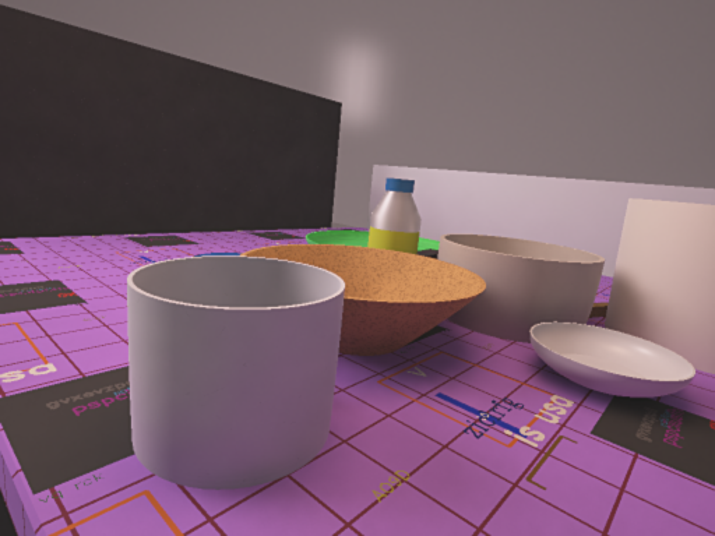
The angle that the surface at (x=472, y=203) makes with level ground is 90°.
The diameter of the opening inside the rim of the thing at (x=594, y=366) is 98 mm.
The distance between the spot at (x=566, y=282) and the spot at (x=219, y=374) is 299 mm.
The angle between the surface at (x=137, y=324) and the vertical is 0°.
